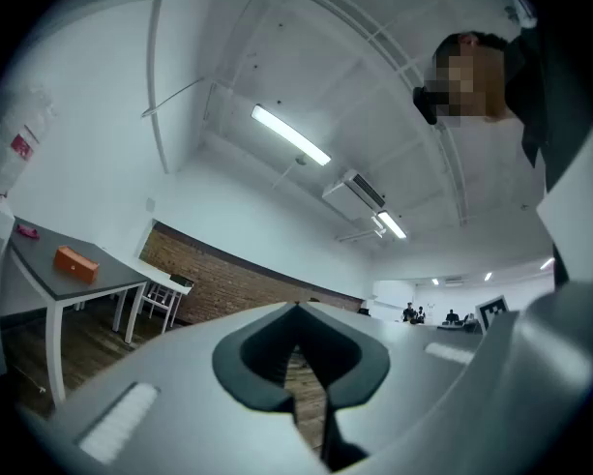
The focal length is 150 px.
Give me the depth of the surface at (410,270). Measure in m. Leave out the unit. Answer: 2.873
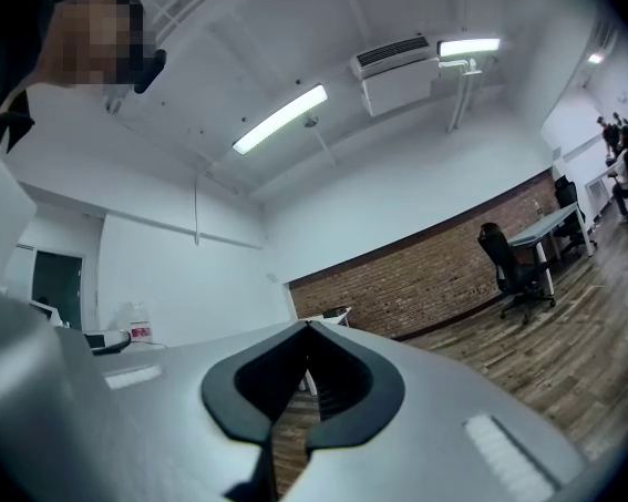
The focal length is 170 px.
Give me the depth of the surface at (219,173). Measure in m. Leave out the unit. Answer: 2.096
